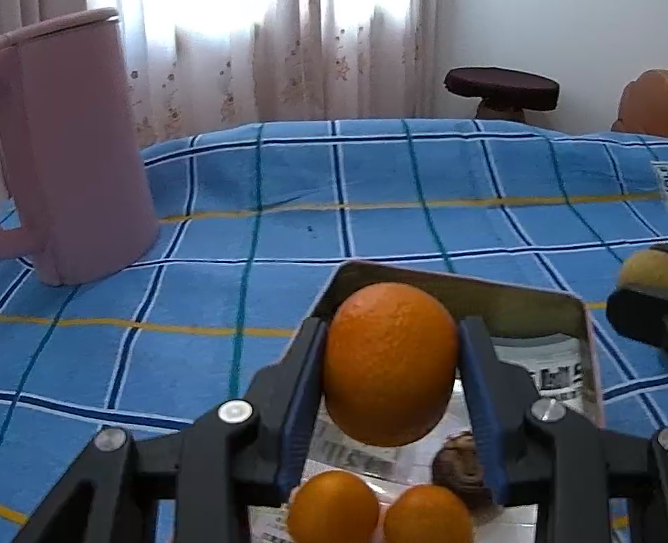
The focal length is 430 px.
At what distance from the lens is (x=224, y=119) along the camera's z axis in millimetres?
1186

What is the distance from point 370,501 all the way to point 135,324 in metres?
0.20

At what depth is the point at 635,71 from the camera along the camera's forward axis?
178.2 centimetres

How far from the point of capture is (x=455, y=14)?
2.15 meters

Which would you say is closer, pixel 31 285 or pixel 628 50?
pixel 31 285

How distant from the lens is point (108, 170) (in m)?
0.31

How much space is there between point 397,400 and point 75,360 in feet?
0.80

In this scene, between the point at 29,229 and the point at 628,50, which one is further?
the point at 628,50

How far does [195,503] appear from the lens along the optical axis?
0.197 feet

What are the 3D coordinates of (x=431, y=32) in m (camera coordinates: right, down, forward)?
(0.525, -1.345, 2.104)

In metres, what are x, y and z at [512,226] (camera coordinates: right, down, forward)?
(0.161, -0.039, 0.364)

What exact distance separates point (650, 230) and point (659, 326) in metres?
0.34

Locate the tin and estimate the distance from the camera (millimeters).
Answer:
[545, 304], 225 millimeters

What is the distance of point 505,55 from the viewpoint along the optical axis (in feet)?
7.02

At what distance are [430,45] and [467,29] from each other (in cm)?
29.0

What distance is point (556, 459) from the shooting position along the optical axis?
2.47 inches

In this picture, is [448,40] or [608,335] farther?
[448,40]

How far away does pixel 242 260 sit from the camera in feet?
1.12
